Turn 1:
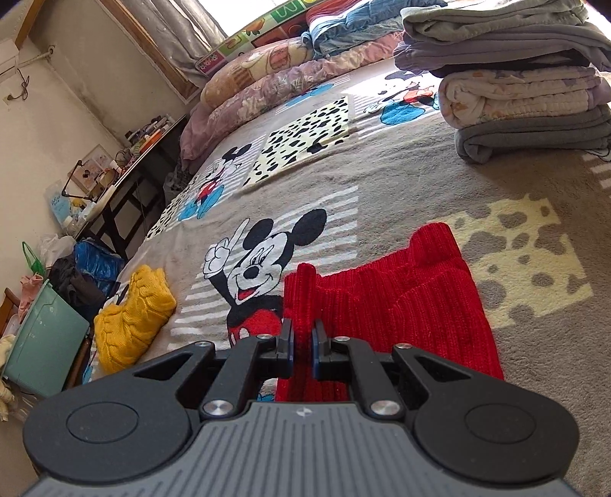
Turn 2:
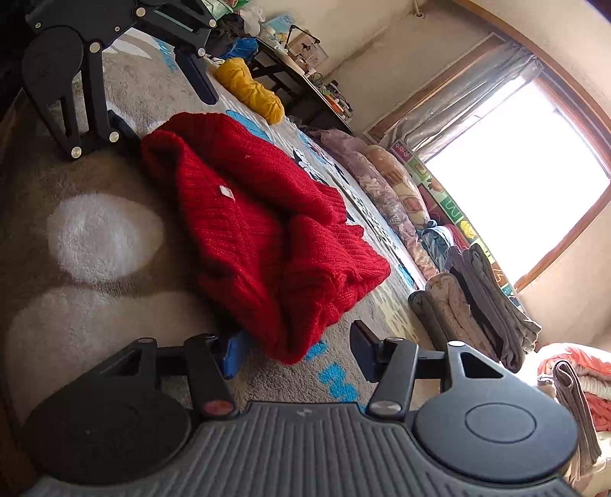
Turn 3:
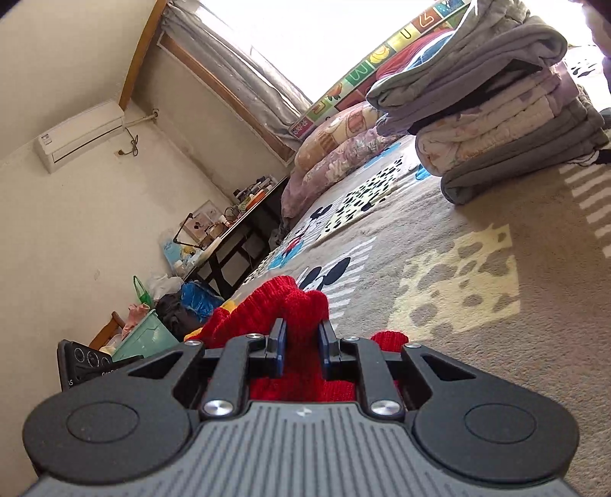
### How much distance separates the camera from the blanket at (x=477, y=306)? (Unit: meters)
0.199 metres

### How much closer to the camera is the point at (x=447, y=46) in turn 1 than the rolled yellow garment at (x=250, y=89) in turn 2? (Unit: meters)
0.332 metres

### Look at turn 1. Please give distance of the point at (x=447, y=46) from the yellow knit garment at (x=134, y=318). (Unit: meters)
0.578 metres

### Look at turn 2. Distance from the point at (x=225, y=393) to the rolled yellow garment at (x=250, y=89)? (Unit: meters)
0.621 metres

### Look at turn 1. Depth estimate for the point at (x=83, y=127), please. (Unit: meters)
1.466 metres

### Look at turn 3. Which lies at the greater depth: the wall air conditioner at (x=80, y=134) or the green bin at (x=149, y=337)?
The wall air conditioner

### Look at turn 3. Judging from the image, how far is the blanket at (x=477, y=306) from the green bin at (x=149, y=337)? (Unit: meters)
1.436 metres

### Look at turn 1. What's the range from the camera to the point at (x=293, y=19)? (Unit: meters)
1.062 metres

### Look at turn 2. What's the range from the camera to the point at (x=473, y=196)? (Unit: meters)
1.588 metres

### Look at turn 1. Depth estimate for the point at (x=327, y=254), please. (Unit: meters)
0.326 metres

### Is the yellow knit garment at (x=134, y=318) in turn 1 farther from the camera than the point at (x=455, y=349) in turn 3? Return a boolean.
True

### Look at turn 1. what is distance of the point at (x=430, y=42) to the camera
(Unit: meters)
0.205 metres

